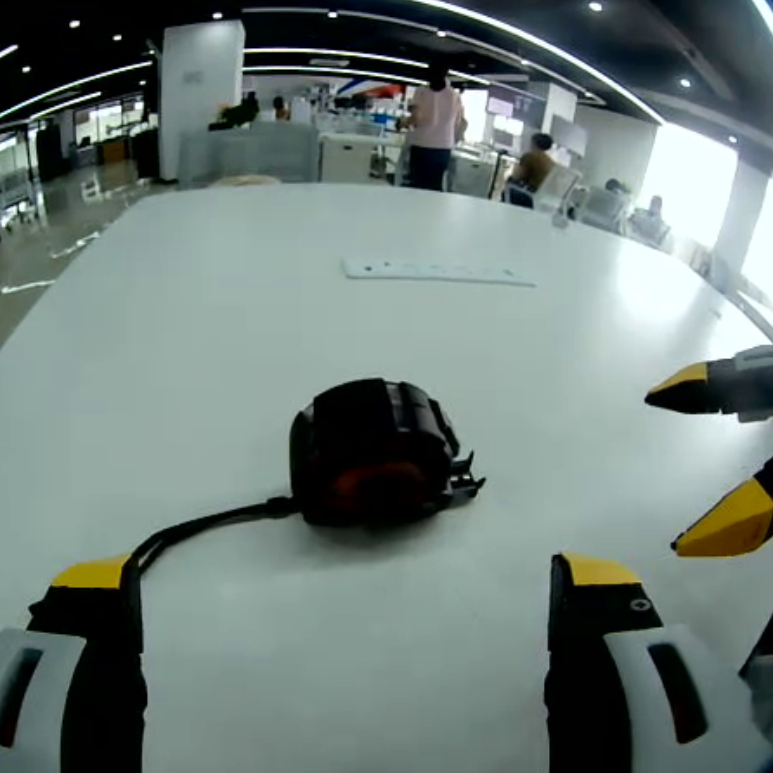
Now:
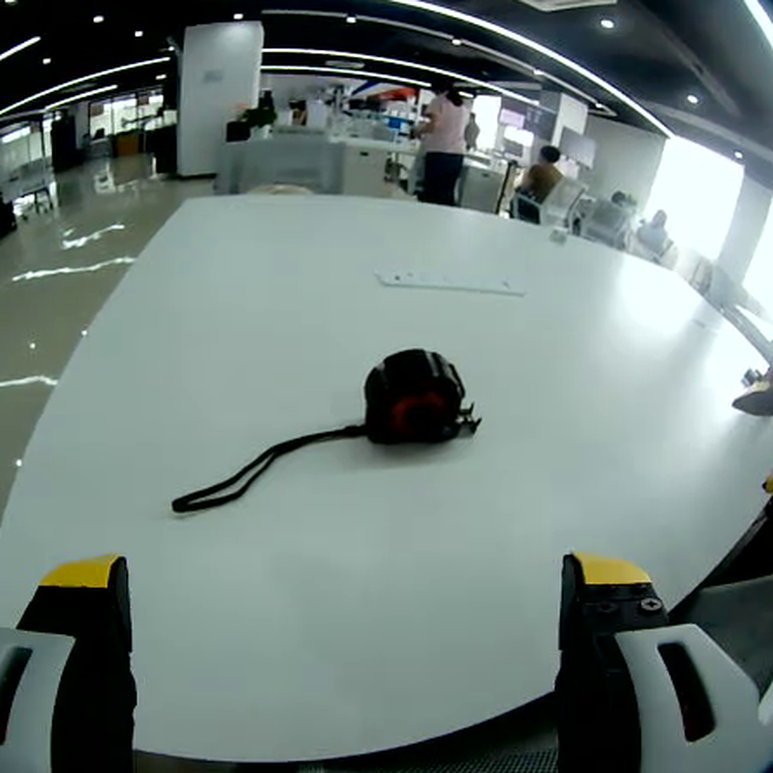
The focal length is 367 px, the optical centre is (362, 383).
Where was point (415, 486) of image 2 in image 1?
[376, 594]
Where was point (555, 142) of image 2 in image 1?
[546, 130]
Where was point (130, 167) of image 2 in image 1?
[117, 173]
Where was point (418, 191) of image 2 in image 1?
[404, 184]
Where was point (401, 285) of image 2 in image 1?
[373, 278]
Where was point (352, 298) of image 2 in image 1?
[307, 299]
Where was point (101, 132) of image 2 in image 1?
[87, 140]
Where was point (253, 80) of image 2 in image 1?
[235, 81]
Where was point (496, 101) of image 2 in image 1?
[483, 94]
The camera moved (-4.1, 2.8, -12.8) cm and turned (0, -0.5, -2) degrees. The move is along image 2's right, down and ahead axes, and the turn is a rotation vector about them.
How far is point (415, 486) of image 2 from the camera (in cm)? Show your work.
Match in image 1: (376, 594)
Lens distortion: too large to triangulate
Estimated depth ≈ 30.9 cm
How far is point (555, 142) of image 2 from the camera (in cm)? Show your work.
Match in image 1: (546, 130)
Lens distortion: too large to triangulate
Estimated depth ≈ 332.7 cm
